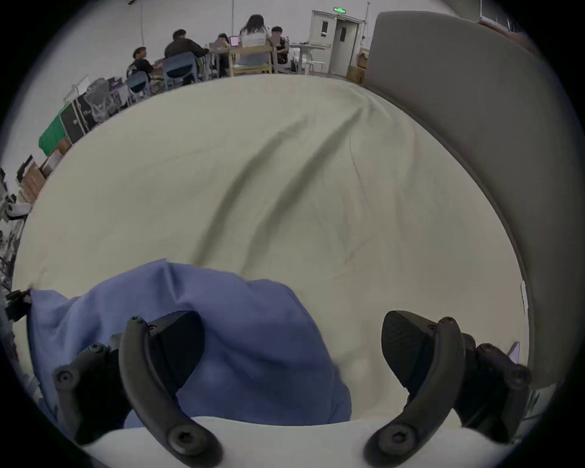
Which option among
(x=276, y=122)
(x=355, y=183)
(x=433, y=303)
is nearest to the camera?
(x=433, y=303)

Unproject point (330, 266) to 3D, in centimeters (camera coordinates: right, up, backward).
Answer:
(3.1, -2.6, -13.7)

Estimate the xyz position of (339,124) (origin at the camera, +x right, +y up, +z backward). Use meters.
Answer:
(0.089, 0.208, -0.277)

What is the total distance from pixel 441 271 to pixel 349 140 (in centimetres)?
23.2

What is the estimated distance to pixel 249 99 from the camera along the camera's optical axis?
0.345 m

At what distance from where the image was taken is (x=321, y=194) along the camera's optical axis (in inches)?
6.95

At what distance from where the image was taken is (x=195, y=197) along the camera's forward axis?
16.4cm

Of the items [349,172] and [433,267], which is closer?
[433,267]

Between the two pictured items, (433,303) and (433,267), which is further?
(433,267)

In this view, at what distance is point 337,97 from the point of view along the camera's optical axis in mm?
408

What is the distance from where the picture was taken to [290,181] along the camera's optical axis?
7.17 inches

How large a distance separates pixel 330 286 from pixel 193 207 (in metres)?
0.150

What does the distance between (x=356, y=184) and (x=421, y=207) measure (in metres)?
0.096

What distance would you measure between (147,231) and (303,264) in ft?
0.525

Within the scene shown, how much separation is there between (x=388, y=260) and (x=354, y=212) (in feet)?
0.191

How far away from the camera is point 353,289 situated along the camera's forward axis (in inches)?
5.05

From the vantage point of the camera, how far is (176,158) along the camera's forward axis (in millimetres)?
203

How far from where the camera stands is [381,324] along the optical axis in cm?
11.4

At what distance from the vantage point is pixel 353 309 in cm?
12.0

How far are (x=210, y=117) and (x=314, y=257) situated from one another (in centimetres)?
35.5

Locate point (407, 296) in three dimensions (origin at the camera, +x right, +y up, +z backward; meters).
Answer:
(0.103, -0.055, -0.127)

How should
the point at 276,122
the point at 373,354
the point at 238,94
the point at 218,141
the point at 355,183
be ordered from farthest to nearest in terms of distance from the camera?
1. the point at 238,94
2. the point at 276,122
3. the point at 218,141
4. the point at 355,183
5. the point at 373,354

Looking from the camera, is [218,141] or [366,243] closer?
[366,243]
